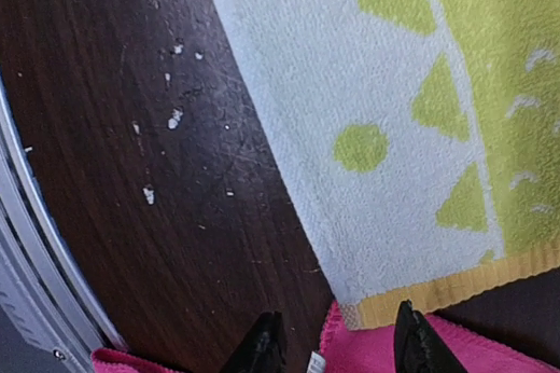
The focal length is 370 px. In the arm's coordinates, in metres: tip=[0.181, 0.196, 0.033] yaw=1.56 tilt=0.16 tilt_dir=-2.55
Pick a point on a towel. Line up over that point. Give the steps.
Towel: pixel (452, 43)
Where the gripper would land: (347, 275)
Error right in the image ~ 0.029 m
Error up in the image ~ 0.074 m
Image right, in the arm's axes = (cos(yaw), sin(yaw)) = (cos(1.56), sin(1.56)) = (0.011, 1.000)
Image up, in the arm's axes = (-sin(yaw), cos(yaw)) = (-1.000, 0.011)
Move = error right * image right + error up * image up = 0.029 * (0.011, 1.000) + 0.074 * (-1.000, 0.011) = (-0.074, 0.030) m
Goal = tip + move = (0.181, 0.196) + (-0.074, 0.030) = (0.107, 0.226) m
Distance to move = sqrt((-0.074)**2 + 0.030**2) = 0.080 m
Lined up to begin with (within 0.02 m)? 0.080 >= 0.02, so no
